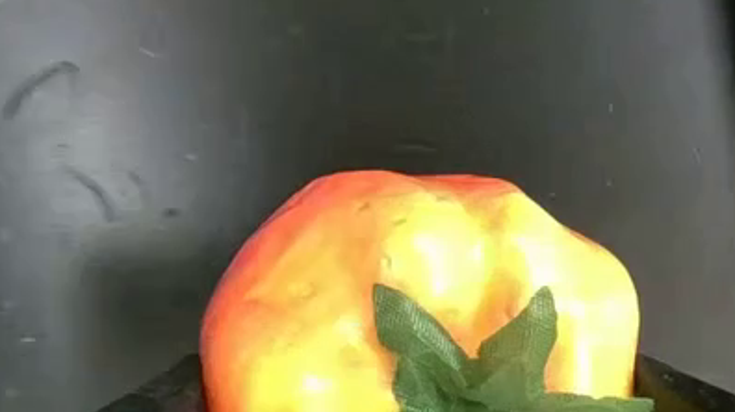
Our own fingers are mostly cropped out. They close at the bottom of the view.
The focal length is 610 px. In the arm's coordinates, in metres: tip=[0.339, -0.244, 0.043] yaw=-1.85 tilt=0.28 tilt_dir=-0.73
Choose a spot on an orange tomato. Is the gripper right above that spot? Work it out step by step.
Orange tomato: at (422, 383)
Spot straight below the gripper: (433, 391)
Offset right in the picture: about -0.006 m
Offset up in the picture: about 0.008 m
Picture right, in the arm's axes = (cos(yaw), sin(yaw)) = (cos(-1.85), sin(-1.85)) = (-0.276, -0.961)
Picture up, in the arm's axes = (-sin(yaw), cos(yaw)) = (0.961, -0.276)
Move = offset right * picture right + offset up * picture up = -0.006 * (-0.276, -0.961) + 0.008 * (0.961, -0.276) = (0.009, 0.004) m
Target = tip + move = (0.339, -0.244) + (0.009, 0.004) = (0.348, -0.240) m
Length of the move = sqrt(0.009^2 + 0.004^2) = 0.010 m
Lined up (within 0.02 m)? 0.010 < 0.02, so yes
